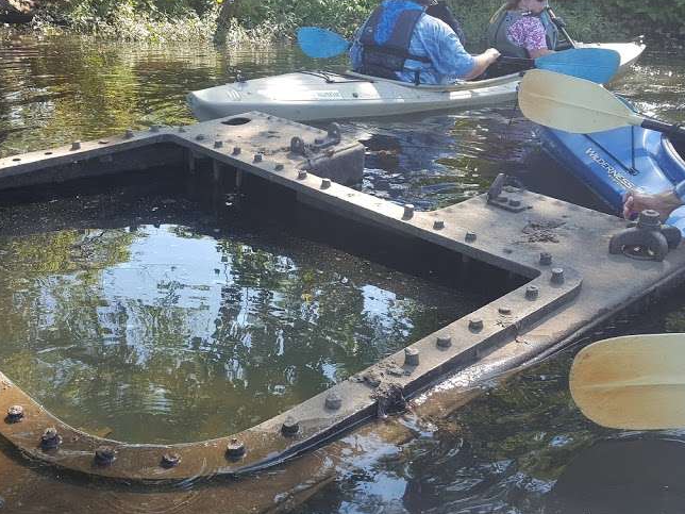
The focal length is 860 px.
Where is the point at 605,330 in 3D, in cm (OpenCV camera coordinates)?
(107, 30, 358)

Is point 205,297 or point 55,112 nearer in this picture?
point 205,297

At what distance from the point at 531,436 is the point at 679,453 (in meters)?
0.52

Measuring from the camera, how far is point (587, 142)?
5.85 meters

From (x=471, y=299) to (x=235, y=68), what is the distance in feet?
22.4

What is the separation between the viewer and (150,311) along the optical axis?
12.6 feet

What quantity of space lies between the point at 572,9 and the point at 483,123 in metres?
7.94

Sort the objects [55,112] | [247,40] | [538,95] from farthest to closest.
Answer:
[247,40] > [55,112] > [538,95]

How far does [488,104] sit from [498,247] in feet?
14.1

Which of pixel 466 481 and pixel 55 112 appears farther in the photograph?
pixel 55 112

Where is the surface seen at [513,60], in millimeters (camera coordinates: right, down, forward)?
(1602, -1854, 8215)

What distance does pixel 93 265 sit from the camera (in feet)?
14.0

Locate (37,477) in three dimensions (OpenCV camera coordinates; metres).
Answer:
(-0.85, 0.61, 2.33)

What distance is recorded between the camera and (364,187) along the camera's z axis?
6.01 meters

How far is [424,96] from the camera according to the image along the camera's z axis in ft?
24.5

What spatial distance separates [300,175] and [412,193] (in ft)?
4.78

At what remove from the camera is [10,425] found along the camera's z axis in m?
2.45

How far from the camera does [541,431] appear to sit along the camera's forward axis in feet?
9.95

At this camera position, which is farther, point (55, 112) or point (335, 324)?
point (55, 112)

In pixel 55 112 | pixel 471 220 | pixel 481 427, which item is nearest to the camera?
pixel 481 427

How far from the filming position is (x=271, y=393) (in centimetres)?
327

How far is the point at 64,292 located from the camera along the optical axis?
3952mm

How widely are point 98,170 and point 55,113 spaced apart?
101 inches
